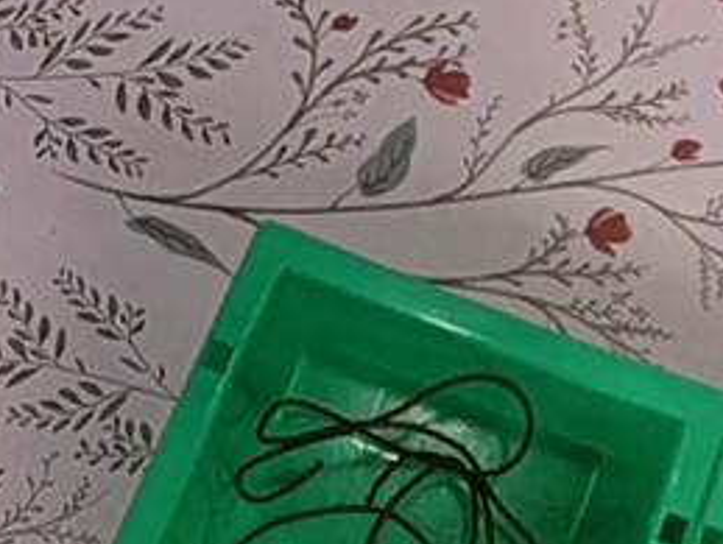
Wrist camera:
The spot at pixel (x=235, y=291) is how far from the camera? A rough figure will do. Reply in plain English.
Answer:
22 centimeters or so.
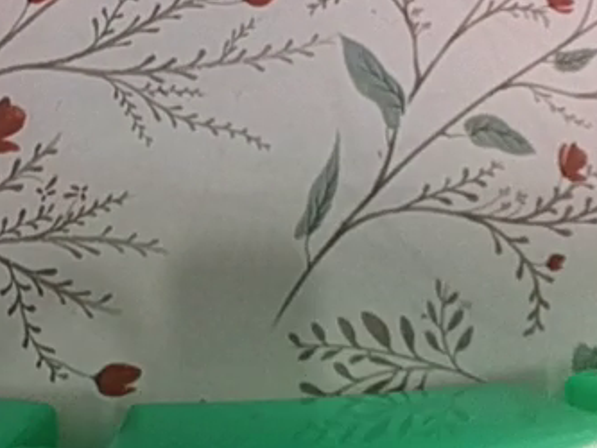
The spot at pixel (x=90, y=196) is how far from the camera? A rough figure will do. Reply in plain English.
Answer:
15 centimeters or so.
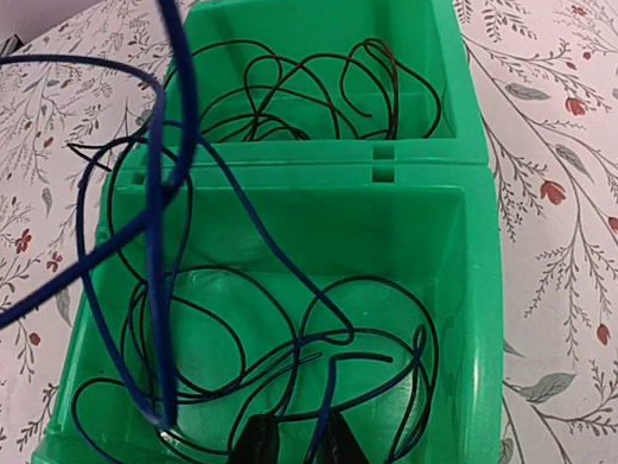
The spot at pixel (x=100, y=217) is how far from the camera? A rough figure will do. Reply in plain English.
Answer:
16 centimeters or so.
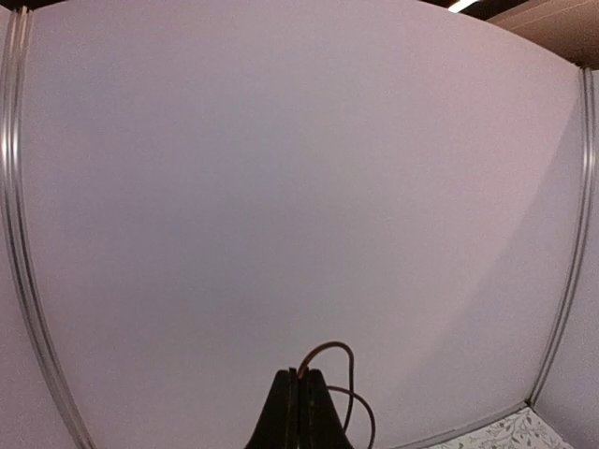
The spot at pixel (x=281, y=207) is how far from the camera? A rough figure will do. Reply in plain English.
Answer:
47 centimeters or so.
